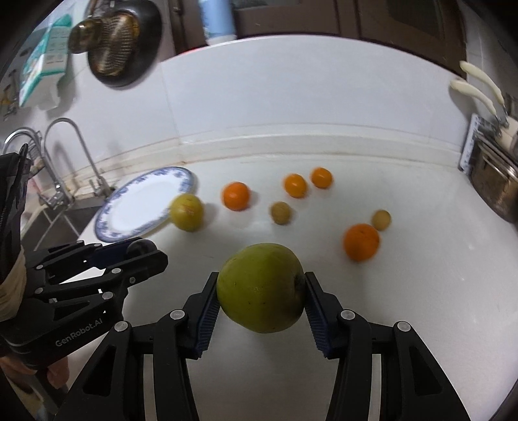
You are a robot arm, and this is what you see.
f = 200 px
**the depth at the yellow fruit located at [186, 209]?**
Looking through the camera, the yellow fruit located at [186, 209] is about 228 mm away.

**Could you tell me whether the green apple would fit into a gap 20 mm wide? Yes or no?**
No

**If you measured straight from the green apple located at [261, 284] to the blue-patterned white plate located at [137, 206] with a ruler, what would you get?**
The distance from the green apple located at [261, 284] to the blue-patterned white plate located at [137, 206] is 328 mm.

